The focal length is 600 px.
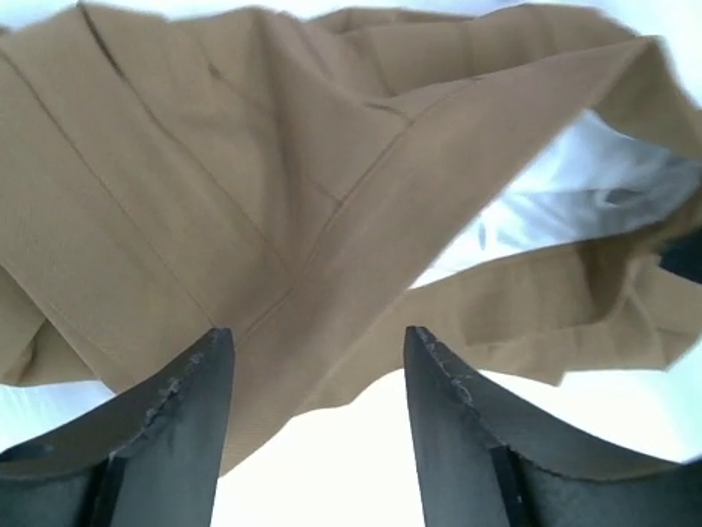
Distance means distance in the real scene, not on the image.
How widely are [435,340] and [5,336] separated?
0.195 metres

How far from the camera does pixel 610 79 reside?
8.53 inches

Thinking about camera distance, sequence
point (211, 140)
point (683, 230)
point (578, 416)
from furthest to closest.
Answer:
point (578, 416) → point (683, 230) → point (211, 140)

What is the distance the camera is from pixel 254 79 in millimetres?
256

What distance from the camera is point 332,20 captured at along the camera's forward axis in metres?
0.303

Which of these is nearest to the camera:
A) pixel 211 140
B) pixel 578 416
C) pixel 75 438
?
pixel 75 438

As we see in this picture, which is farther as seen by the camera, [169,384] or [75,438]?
[169,384]

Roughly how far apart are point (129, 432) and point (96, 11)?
0.212m

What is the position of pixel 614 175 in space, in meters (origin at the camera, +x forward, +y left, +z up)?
(0.292, -0.128, 0.043)

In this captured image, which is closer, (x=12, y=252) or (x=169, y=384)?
(x=169, y=384)

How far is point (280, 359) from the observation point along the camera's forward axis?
234 millimetres

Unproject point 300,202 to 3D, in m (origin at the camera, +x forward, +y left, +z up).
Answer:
(0.253, 0.022, 0.026)

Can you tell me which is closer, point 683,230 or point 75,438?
point 75,438

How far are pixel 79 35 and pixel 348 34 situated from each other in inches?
4.60

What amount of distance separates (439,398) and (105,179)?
185mm

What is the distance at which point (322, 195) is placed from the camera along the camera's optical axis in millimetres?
246

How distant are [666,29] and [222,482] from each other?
40.2 cm

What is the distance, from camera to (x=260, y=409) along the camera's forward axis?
0.232 m

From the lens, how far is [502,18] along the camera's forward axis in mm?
295

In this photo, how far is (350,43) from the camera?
27.2cm

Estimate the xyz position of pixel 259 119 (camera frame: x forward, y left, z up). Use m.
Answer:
(0.258, 0.041, 0.064)

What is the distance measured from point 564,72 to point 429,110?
5.2 centimetres

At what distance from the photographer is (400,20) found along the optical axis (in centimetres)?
30.5
